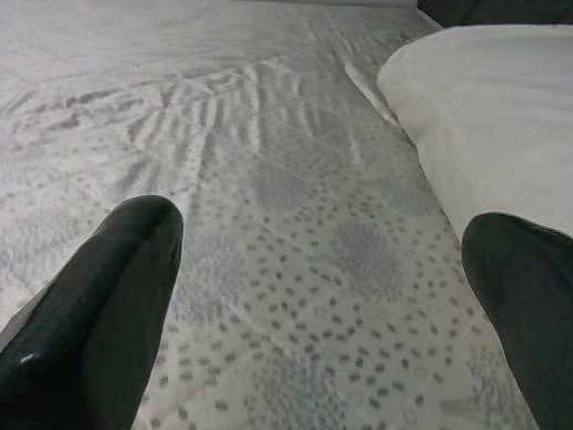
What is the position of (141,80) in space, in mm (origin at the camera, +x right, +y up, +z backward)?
(-231, 215, -722)

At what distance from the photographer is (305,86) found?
75.9cm

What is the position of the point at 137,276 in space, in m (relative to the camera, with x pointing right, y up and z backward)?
(-0.025, -0.010, -0.077)

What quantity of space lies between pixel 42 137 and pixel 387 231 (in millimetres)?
425

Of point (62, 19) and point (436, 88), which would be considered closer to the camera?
point (436, 88)

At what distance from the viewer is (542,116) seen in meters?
0.377

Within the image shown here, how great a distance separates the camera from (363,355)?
32.9 cm

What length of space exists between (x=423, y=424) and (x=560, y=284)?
0.255m

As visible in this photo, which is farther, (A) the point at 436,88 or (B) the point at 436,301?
(A) the point at 436,88

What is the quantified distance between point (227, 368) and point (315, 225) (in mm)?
179

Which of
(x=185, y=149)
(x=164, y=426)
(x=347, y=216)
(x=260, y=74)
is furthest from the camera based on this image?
(x=260, y=74)

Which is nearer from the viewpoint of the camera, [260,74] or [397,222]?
[397,222]

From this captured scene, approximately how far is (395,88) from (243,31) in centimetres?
48.7

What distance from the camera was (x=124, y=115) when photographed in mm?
620

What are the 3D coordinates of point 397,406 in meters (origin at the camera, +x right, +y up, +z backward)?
(0.073, -0.125, -0.300)

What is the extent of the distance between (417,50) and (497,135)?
1.004 feet

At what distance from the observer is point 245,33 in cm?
97.5

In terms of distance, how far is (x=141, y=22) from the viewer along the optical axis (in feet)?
3.260

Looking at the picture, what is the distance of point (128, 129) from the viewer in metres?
0.585

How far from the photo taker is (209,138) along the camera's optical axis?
1.904 feet

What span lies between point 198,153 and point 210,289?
0.228m

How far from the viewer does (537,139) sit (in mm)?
362

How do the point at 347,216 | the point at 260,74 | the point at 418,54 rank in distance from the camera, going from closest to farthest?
the point at 347,216
the point at 418,54
the point at 260,74
